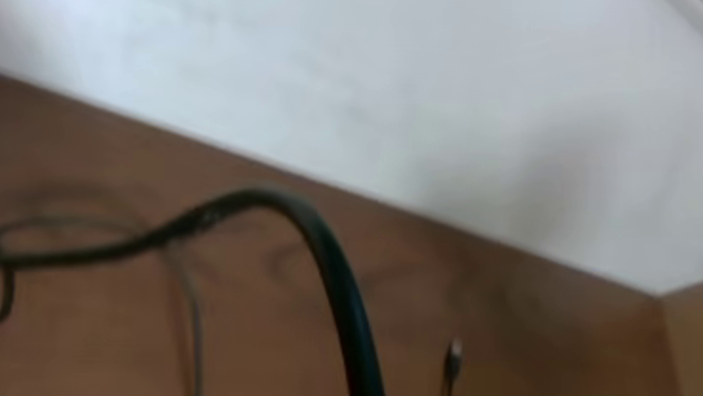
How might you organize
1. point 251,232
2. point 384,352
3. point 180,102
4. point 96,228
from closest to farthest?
point 96,228
point 180,102
point 251,232
point 384,352

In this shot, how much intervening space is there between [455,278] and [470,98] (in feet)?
0.860

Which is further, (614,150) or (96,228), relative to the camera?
(614,150)

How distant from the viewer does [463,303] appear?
0.726 metres

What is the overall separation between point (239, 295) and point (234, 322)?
2.5 cm

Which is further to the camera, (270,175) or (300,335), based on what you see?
(270,175)

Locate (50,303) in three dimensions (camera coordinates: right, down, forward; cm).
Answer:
(-21.1, 7.4, 44.1)

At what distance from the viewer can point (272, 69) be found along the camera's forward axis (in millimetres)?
502

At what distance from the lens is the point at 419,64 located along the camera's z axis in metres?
0.502

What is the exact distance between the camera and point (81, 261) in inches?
18.37

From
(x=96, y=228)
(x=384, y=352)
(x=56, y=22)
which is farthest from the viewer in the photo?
(x=384, y=352)

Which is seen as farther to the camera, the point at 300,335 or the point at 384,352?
the point at 384,352

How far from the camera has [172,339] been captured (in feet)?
1.589

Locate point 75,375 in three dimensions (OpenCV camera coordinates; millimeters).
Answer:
(-191, 124, 430)

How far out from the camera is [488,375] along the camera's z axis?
70.1cm

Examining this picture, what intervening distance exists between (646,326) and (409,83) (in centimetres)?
73.0

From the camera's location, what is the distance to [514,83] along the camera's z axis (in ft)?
1.739

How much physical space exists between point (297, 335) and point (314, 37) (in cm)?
25.9

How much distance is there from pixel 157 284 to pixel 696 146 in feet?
1.793

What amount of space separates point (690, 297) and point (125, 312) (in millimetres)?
943

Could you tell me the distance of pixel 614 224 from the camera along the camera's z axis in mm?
797

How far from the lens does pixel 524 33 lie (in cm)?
47.6

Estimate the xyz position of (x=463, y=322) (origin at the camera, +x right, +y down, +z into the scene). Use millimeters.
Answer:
(131, 146, 713)
